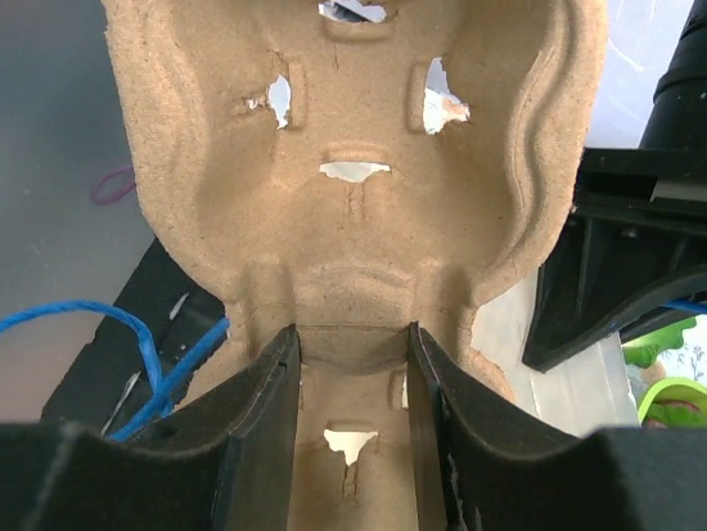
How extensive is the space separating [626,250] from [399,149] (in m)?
0.121

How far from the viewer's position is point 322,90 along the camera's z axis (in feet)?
0.483

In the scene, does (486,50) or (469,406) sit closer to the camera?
(469,406)

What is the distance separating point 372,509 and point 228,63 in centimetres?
14.0

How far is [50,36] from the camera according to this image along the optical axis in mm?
585

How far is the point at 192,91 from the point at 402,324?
7.9cm

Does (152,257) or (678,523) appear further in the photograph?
(152,257)

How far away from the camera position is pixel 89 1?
616 mm

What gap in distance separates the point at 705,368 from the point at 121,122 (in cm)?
77.5

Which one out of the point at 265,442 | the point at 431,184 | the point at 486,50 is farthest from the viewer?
the point at 431,184

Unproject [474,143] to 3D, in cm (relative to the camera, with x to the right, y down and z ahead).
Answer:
(3.2, -3.2, 13.2)

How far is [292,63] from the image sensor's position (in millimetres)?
142

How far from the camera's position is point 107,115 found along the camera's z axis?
565mm

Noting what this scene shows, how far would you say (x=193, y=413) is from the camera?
0.085 m

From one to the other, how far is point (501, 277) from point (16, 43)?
2.155ft

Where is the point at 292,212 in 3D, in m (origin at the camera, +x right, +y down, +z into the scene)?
(-0.018, -0.015, 0.148)

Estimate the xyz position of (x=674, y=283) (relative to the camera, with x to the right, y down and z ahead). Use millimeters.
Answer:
(121, 7, 187)

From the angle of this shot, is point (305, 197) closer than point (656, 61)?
Yes

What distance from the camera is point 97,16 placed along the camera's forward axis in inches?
24.05

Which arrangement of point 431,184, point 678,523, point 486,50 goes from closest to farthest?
point 678,523 < point 486,50 < point 431,184

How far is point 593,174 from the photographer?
21.2 centimetres

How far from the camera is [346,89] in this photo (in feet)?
0.483

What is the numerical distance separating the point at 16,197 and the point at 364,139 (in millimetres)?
490
